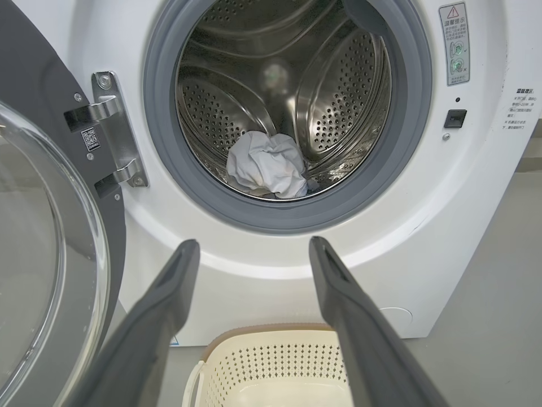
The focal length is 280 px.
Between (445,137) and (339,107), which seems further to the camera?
(339,107)

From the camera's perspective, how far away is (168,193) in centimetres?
35.3

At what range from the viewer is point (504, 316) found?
591 millimetres

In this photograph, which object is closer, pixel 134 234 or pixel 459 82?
pixel 459 82

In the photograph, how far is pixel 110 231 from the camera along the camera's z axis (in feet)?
0.959

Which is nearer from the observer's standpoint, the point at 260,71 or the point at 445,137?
the point at 445,137

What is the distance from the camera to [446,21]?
0.257 m

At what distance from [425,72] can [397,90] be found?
0.032 metres

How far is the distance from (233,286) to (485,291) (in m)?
0.602

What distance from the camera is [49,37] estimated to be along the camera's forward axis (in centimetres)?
23.1

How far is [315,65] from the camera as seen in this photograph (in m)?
0.552

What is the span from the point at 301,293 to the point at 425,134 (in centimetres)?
29.2

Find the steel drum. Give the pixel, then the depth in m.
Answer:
[263,85], 0.587 m

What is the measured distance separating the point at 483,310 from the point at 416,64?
1.929ft

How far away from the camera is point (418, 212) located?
38.0 centimetres

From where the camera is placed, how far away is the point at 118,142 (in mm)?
298

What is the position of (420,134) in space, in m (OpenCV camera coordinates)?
(0.173, -0.080, 0.321)

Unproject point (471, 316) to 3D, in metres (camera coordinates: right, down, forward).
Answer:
(0.426, 0.242, 0.594)
